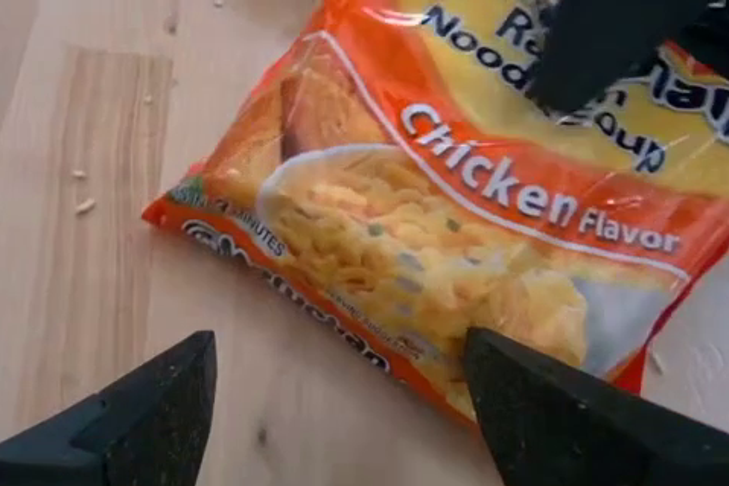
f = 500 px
Q: Is the gap between the fingertips and the orange pack at <467, 229> smaller than 70 mm?
A: No
B: Yes
A: B: Yes
